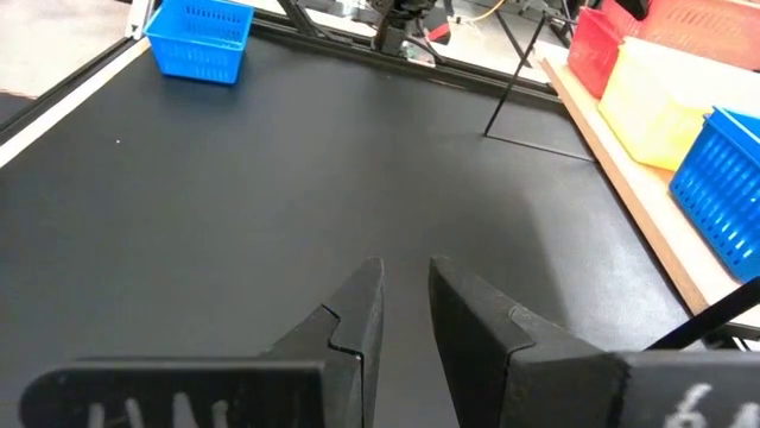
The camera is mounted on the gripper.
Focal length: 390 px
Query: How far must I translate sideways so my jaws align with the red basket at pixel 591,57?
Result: Right: 8.4 in
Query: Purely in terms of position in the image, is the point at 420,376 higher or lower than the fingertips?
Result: Lower
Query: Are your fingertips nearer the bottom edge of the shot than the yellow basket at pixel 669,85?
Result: Yes
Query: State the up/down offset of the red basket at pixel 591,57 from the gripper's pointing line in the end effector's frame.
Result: Up: 2.6 in
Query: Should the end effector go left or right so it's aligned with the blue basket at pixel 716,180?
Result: Right
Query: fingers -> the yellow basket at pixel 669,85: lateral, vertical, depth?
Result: Right: 8.0 in; up: 1.7 in; forward: 8.0 in
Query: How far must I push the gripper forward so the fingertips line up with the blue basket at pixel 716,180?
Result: 5.6 in
